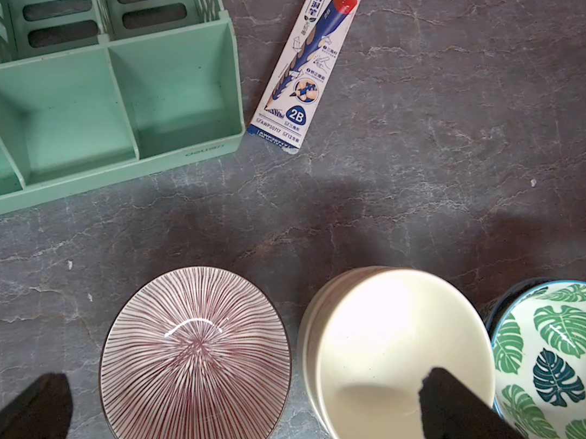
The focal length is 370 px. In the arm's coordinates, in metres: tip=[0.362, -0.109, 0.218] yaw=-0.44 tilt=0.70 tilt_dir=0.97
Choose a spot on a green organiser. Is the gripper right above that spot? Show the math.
Green organiser: at (25, 70)
Where the gripper would land: (212, 311)
Error right in the image ~ -0.120 m
Error up in the image ~ 0.142 m
Image right, in the arm's axes = (cos(yaw), sin(yaw)) = (cos(-0.44), sin(-0.44)) = (0.905, -0.426)
Image up, in the arm's axes = (-sin(yaw), cos(yaw)) = (0.426, 0.905)
Move = error right * image right + error up * image up = -0.120 * (0.905, -0.426) + 0.142 * (0.426, 0.905) = (-0.048, 0.180) m
Target = tip + move = (0.362, -0.109) + (-0.048, 0.180) = (0.314, 0.071) m
Distance to move = sqrt((-0.048)**2 + 0.180**2) = 0.186 m
Lined up (within 0.02 m)? 0.186 >= 0.02, so no
